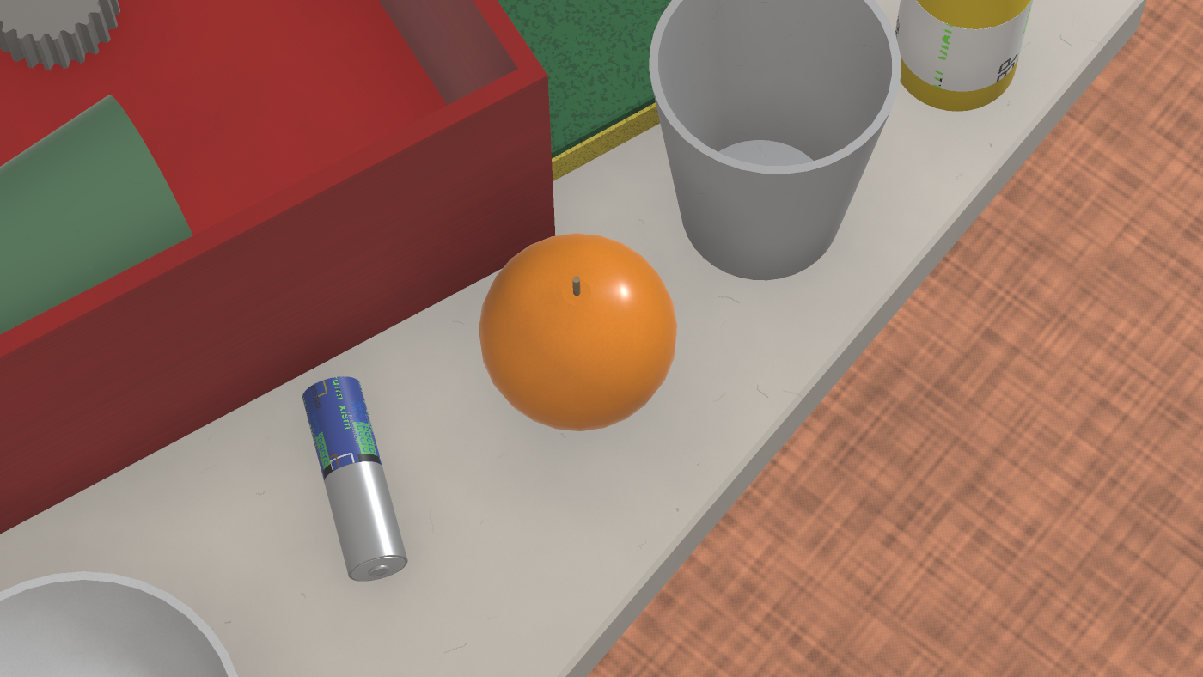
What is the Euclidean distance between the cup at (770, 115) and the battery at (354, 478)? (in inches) 8.1 in
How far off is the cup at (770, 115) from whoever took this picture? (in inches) 40.9 in
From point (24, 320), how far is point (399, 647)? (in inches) 6.7 in
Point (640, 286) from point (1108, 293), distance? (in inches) 33.2 in
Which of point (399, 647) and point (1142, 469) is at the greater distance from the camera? point (1142, 469)
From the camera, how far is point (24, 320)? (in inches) 38.1 in
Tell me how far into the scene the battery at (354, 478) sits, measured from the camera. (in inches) 38.5 in
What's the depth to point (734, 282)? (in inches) 40.6 in
